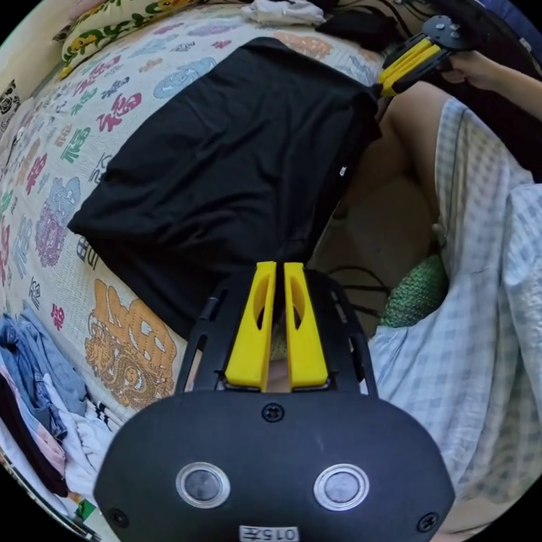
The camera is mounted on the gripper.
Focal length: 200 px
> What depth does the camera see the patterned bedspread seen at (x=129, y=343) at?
Approximately 0.27 m.
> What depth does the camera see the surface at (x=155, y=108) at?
Approximately 0.29 m.
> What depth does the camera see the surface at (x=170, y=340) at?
Approximately 0.27 m.
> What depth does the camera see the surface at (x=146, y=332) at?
Approximately 0.27 m.
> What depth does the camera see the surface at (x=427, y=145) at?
Approximately 0.24 m.
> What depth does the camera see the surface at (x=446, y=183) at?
Approximately 0.22 m.
